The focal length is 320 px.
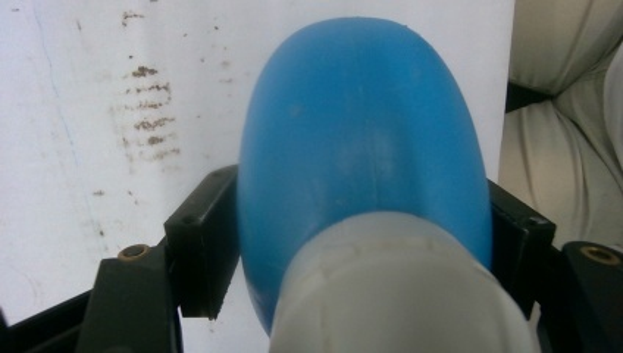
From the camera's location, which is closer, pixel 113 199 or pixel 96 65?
pixel 96 65

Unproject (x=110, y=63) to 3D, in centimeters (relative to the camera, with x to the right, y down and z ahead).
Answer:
(-13.0, -7.3, 20.6)

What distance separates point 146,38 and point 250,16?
2.71 inches

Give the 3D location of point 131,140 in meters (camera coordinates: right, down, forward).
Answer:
(-0.124, -0.025, 0.219)

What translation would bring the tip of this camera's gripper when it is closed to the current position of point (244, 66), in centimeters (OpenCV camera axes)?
(-5.3, -7.7, 9.3)

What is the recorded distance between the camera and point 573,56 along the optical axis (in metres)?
0.32

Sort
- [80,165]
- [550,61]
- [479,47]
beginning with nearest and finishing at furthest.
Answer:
[479,47] → [80,165] → [550,61]

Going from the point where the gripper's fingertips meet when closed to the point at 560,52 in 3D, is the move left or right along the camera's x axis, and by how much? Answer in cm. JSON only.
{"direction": "right", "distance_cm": 24.6}

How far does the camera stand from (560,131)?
13.67 inches

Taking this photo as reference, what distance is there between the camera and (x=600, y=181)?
32.2 cm

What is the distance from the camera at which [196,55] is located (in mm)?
204

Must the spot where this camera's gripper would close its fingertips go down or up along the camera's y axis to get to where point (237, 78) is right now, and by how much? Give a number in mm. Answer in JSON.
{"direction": "up", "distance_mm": 70}

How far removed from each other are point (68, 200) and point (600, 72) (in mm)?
495

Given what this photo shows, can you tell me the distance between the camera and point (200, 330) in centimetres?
25.7

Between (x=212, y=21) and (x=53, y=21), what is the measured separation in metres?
0.10

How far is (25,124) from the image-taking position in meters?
0.22

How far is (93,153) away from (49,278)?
0.11 metres

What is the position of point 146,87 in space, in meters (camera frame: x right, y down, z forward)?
(-0.109, -0.059, 0.209)

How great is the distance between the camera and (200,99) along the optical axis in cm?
21.1

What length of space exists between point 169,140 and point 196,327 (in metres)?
0.15

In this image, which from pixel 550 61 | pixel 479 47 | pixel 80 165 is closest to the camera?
pixel 479 47

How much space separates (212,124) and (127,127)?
59 millimetres

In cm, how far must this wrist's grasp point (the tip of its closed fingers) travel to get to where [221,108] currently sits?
13.2

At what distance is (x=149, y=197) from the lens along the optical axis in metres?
0.23

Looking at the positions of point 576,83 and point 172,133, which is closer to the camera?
point 172,133

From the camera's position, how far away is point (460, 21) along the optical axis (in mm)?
197

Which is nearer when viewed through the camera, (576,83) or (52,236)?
(52,236)
